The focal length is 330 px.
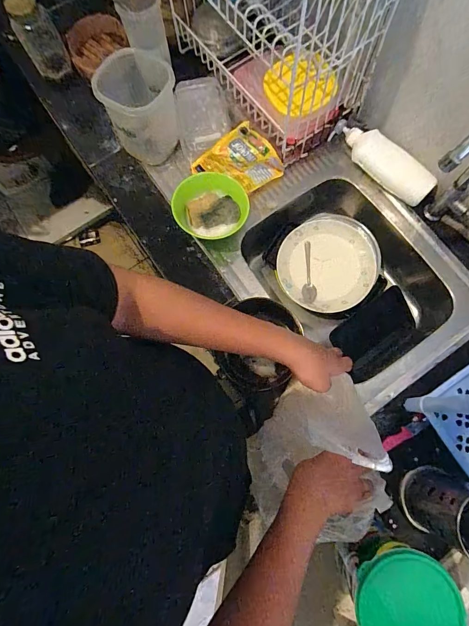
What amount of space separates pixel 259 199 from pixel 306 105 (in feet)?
0.652

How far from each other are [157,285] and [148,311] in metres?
0.035

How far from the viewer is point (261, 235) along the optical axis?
89.8cm

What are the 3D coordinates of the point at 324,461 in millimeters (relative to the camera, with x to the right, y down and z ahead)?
(130, 213, 466)

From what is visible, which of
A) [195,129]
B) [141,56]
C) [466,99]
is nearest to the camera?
[466,99]

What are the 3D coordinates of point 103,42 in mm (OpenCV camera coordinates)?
(-321, -668, 861)

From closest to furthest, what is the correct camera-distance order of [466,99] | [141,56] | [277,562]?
[277,562], [466,99], [141,56]

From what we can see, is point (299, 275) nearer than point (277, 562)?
No

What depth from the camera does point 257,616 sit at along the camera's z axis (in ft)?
1.127

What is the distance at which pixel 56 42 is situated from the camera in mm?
811

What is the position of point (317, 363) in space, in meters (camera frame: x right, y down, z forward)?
(0.119, 0.072, 0.469)

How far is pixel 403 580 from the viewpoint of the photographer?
1.348 ft

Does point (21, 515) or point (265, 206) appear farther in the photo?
point (265, 206)

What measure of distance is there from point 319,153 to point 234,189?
243 millimetres

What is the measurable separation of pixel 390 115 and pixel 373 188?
14.2 cm

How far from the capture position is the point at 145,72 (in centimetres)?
67.9

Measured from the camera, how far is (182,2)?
77.3 centimetres

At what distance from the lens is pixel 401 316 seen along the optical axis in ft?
2.603

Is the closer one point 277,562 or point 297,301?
point 277,562

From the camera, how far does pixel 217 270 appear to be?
0.707 meters

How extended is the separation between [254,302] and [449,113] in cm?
50.7

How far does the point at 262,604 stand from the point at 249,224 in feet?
2.121

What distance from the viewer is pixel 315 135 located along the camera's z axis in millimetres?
742
